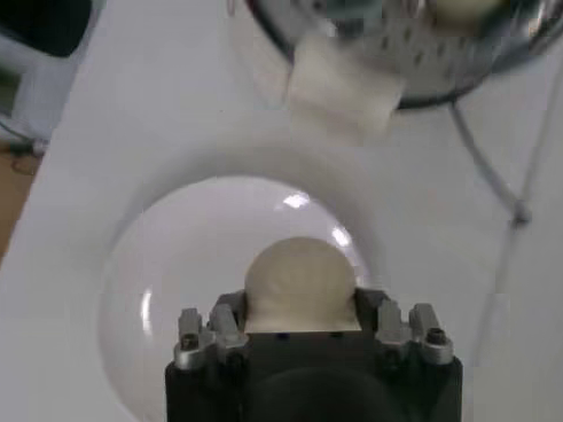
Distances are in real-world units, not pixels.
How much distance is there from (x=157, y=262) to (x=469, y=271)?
412 millimetres

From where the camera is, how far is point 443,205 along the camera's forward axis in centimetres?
51.0

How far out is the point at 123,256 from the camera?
413 mm

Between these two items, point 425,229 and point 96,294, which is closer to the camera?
point 96,294

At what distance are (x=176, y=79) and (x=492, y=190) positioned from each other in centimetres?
44.7

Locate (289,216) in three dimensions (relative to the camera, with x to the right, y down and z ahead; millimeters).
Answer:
(10, 6, 453)

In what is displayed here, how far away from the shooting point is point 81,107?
0.43 meters

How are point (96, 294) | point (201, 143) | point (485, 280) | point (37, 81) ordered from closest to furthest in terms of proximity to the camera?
point (96, 294)
point (201, 143)
point (485, 280)
point (37, 81)

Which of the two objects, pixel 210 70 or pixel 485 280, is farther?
pixel 485 280

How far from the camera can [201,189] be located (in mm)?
428

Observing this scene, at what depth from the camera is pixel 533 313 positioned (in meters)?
0.53

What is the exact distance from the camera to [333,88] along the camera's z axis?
0.28 metres

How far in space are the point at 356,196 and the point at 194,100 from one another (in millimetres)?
232

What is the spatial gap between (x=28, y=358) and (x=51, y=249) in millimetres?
121

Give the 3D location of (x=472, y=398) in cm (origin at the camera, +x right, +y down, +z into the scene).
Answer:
(26.9, 26.3, 51.4)

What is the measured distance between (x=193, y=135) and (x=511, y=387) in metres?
0.56

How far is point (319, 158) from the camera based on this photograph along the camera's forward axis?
480mm

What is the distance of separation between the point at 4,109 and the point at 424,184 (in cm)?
94.3

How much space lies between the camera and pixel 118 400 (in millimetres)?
403

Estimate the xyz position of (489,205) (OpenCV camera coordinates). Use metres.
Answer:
(0.294, -0.007, 0.523)

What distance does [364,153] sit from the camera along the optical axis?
1.610 ft

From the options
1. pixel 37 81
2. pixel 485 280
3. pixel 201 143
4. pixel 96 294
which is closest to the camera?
pixel 96 294

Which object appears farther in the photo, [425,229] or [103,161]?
[425,229]
